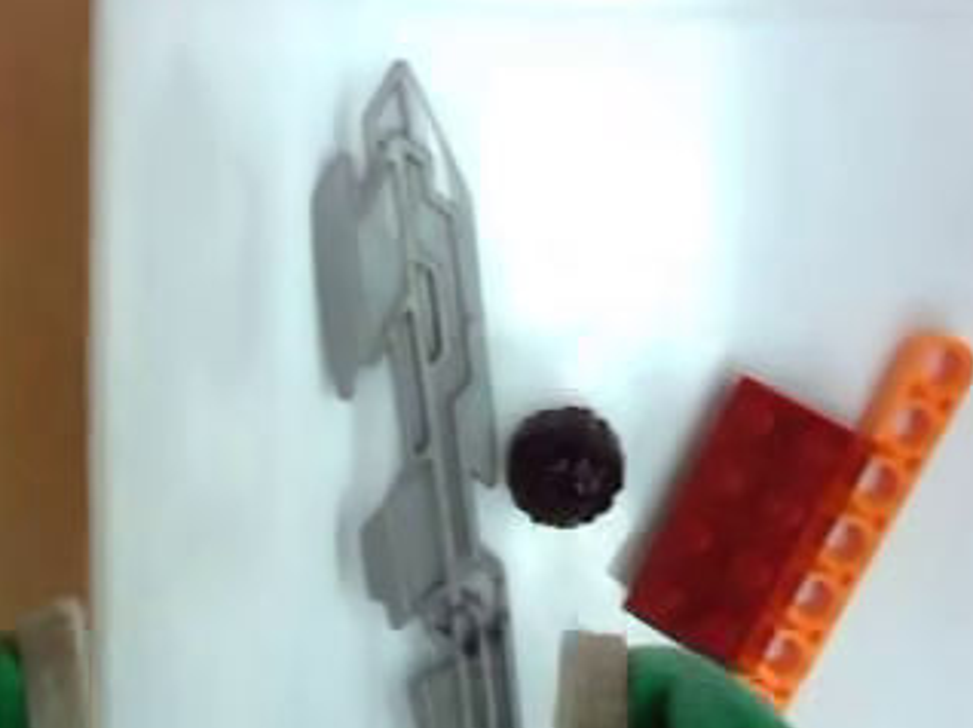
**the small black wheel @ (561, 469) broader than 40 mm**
no

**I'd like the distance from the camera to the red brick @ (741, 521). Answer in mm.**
approx. 195 mm

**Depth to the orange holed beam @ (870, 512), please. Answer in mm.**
approx. 195 mm

